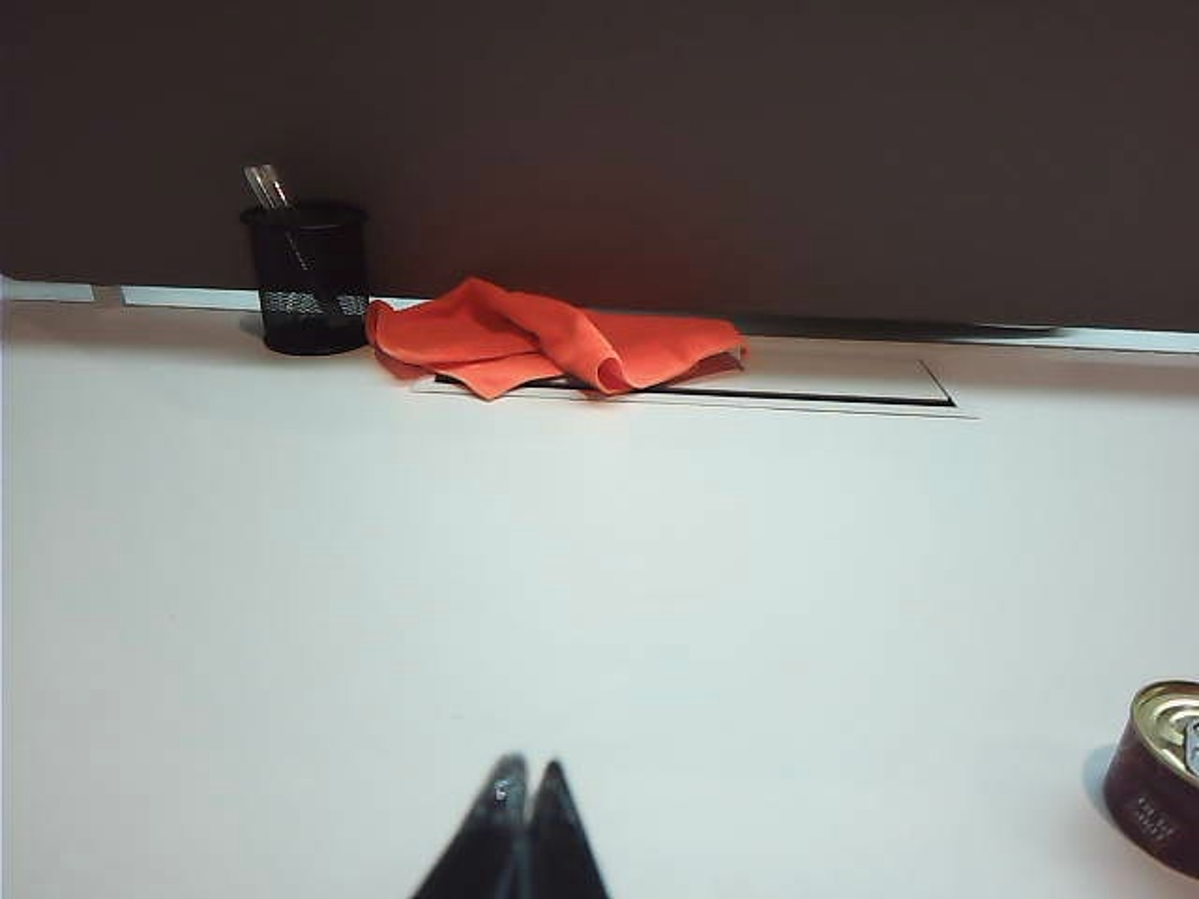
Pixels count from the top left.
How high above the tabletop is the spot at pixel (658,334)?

2.1 cm

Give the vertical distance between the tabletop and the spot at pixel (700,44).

22.4 cm

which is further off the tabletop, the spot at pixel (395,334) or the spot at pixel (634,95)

The spot at pixel (634,95)

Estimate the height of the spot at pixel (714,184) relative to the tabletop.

12.7 cm

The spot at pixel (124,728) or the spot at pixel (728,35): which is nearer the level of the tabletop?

The spot at pixel (124,728)

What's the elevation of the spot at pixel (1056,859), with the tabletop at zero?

0.0 cm

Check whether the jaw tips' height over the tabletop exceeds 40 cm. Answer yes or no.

No

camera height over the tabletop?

24.3 cm

